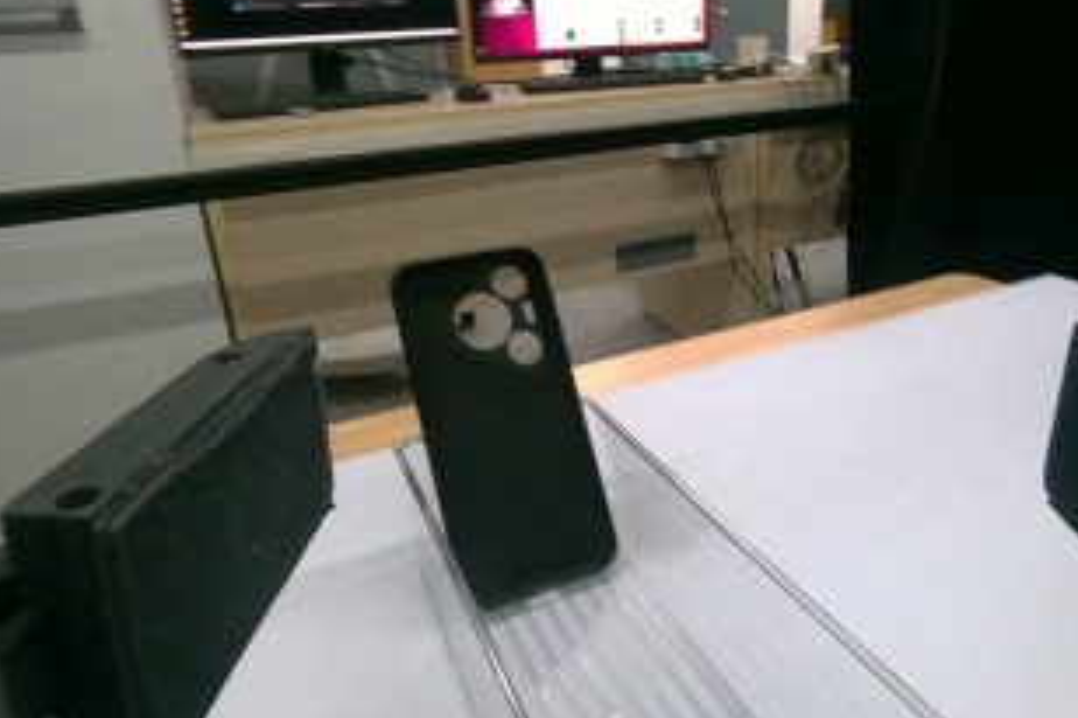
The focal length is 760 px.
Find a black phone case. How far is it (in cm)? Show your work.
Position in the image: (523, 495)
Endpoints: (457, 256), (544, 585)
Size in the image = sqrt((544 - 457)**2 + (585 - 256)**2) = 340 px
Physical size ~ 16.4 cm
Depth = focal length * physical size / size in the image = 760 * 16.4 / 340 = 36.7 cm
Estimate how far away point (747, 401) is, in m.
0.531
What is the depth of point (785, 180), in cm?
183.1
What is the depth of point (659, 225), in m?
1.740
